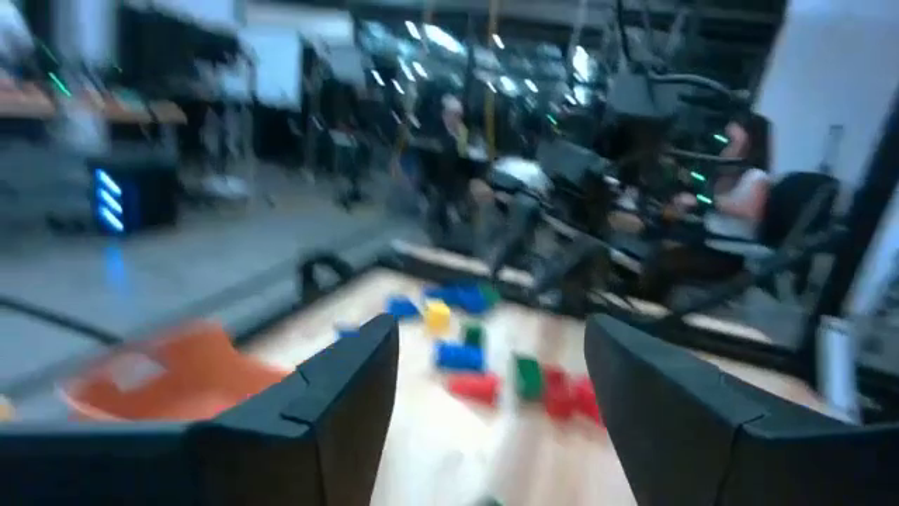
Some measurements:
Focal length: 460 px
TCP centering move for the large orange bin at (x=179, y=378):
26.3 centimeters left, 19.1 centimeters down
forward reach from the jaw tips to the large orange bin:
25.4 centimeters
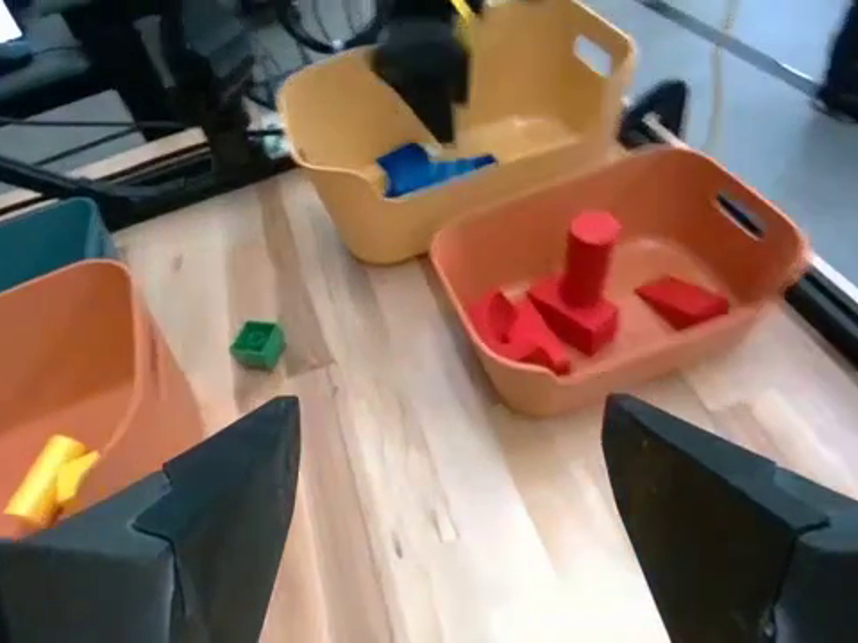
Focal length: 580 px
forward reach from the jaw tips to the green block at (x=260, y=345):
32.7 centimeters
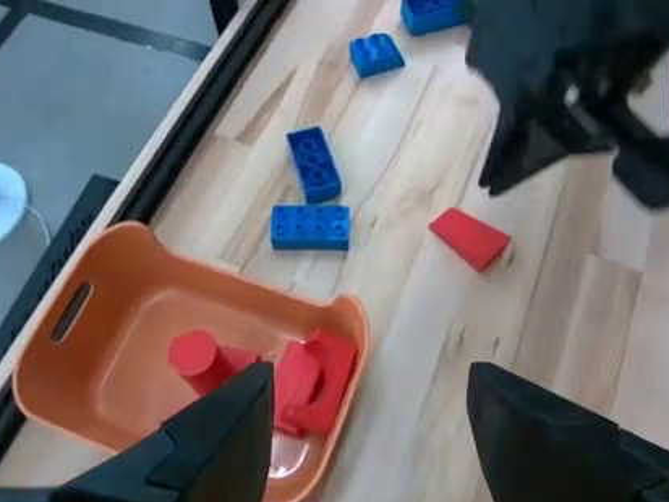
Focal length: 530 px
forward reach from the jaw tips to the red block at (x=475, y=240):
32.4 centimeters
